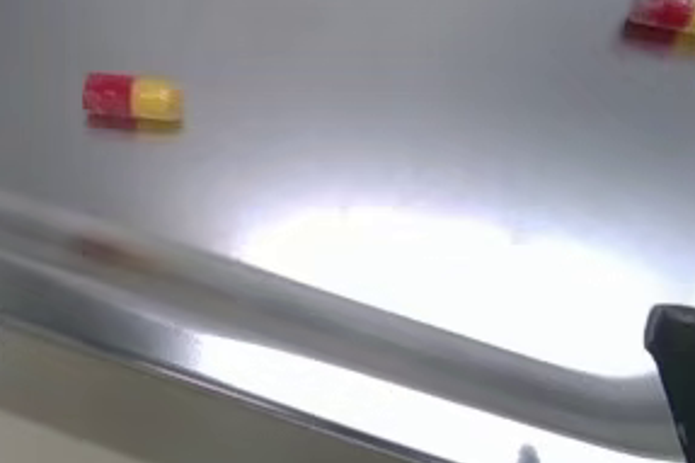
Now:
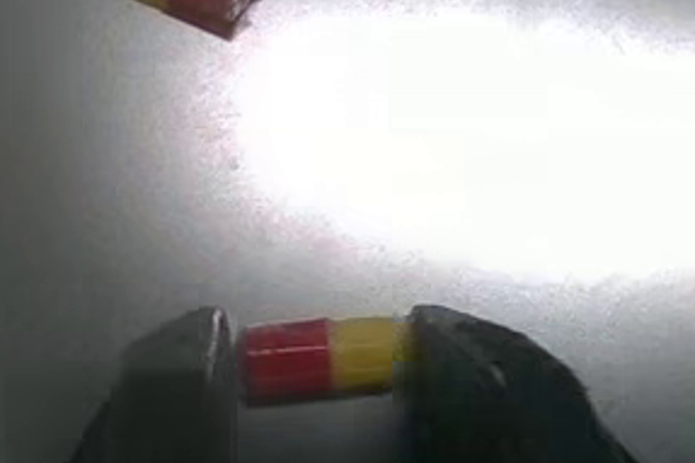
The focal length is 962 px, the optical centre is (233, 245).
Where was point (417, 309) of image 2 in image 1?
[212, 92]
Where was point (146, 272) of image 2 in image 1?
[71, 70]
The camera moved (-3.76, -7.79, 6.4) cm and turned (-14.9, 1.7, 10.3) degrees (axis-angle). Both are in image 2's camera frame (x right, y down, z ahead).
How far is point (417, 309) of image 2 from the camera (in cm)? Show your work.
In image 1: (212, 92)
Lens distortion: small
With the camera's turn undone = (212, 92) rotated by (14.9, -1.7, -10.3) degrees = (128, -171)
Parallax in y = -171 - 309 = -480 px
Pixels from centre = -171 - 245 = -416 px
Depth = (focal length · move down - pixels from centre · move ahead) / parallax = (962 · (-7.79) - (-416) · 6.4) / (-480) = (-7493.98 - (-2662.4)) / (-480) = -4831.58 / (-480) = 10.1 cm
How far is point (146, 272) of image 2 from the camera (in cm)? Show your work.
In image 1: (71, 70)
Lens distortion: small
With the camera's turn undone = (71, 70) rotated by (14.9, -1.7, -10.3) degrees = (-28, -169)
Parallax in y = -169 - 272 = -441 px
Pixels from centre = -169 - 245 = -414 px
Depth = (focal length · move down - pixels from centre · move ahead) / parallax = (962 · (-7.79) - (-414) · 6.4) / (-441) = (-7493.98 - (-2649.6)) / (-441) = -4844.38 / (-441) = 11.0 cm
